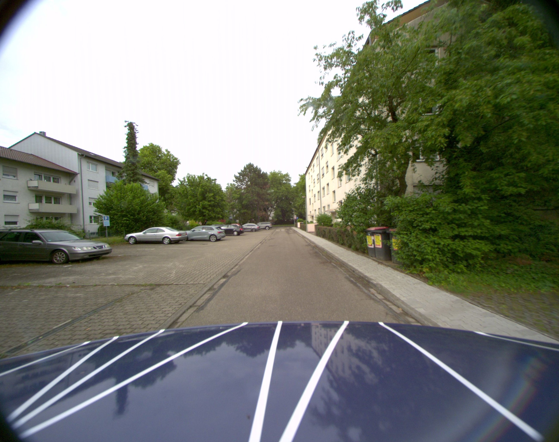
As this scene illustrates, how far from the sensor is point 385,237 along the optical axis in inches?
239

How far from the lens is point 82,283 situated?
19.6 feet

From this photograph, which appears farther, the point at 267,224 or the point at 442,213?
the point at 267,224

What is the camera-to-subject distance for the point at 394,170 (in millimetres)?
5089

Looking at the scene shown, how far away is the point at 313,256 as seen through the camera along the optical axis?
9315 mm

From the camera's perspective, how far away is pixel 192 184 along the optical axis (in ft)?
107

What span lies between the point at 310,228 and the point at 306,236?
565 cm

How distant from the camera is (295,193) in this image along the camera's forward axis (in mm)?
65374

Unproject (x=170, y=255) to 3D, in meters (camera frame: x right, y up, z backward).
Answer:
(-6.12, -1.78, -10.89)

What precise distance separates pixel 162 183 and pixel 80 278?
2018 inches

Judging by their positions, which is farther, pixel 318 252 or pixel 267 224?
pixel 267 224

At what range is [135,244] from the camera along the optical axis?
1534cm

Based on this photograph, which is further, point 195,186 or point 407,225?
point 195,186

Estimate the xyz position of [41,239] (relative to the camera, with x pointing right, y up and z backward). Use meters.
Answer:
(-10.00, -0.68, -8.21)

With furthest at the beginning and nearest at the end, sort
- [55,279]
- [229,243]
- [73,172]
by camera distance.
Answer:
[73,172]
[229,243]
[55,279]

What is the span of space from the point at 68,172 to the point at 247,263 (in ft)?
115

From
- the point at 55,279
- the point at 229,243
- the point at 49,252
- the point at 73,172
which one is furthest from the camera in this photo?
the point at 73,172

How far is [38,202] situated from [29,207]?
1.57 m

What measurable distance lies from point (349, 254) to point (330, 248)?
203 centimetres

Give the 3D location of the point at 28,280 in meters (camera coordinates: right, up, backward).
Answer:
(-8.15, -1.83, -6.34)

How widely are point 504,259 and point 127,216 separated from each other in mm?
21687

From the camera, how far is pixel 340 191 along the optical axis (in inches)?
785

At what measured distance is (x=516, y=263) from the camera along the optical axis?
4440 mm
